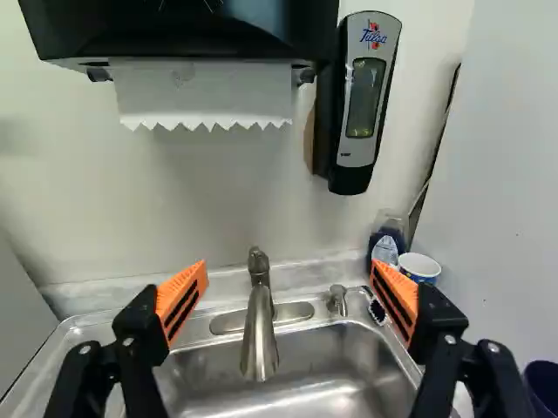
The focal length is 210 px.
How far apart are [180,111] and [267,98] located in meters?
0.103

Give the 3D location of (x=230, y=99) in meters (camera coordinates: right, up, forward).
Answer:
(-0.067, 0.140, 0.245)

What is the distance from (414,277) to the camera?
18.18 inches

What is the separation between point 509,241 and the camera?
0.341 metres

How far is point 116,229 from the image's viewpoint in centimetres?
46.9

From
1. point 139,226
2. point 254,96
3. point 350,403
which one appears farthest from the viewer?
point 350,403

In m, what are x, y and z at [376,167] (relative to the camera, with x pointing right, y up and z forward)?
(0.220, 0.125, 0.513)

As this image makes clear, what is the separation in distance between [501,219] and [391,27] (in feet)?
1.201

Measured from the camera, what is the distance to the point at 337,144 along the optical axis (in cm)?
38.7

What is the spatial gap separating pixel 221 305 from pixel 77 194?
16.04 inches

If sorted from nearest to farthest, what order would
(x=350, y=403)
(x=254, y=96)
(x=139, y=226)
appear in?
1. (x=254, y=96)
2. (x=139, y=226)
3. (x=350, y=403)

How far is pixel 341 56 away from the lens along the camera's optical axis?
335 mm

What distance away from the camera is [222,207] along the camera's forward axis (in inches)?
19.49

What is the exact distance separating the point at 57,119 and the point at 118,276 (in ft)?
1.186

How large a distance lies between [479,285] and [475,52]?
435 mm

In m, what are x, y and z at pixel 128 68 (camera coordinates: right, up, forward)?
(-0.166, 0.158, 0.213)

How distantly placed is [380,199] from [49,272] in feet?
2.748

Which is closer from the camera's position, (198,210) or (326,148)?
(326,148)

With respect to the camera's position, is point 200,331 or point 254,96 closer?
point 254,96

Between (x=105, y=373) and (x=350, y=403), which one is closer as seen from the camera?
(x=105, y=373)

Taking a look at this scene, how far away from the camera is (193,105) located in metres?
0.240

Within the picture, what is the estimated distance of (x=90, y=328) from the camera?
0.492m

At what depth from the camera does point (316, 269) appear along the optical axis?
600mm
